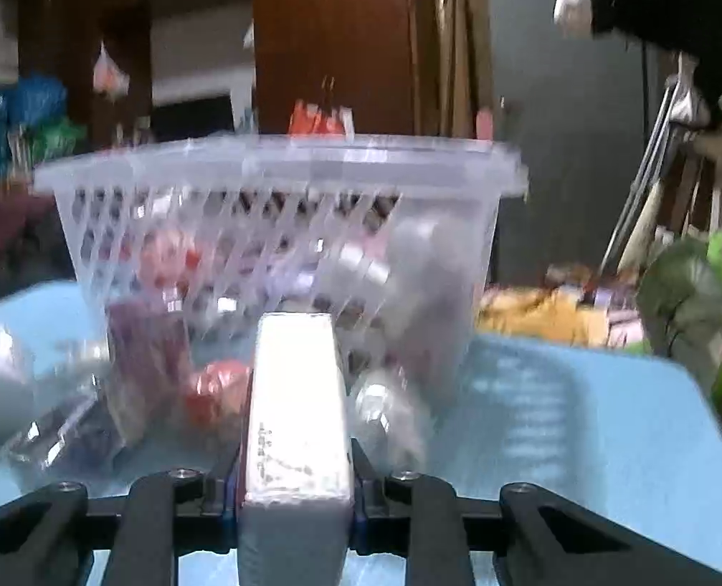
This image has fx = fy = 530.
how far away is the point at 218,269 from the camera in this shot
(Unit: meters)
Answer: 0.263 meters.
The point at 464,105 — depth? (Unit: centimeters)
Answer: 252.1 centimeters.
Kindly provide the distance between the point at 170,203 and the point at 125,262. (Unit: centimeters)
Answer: 5.4 centimeters.
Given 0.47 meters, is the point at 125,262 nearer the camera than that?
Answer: Yes.
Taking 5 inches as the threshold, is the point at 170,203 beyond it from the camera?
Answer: Yes.
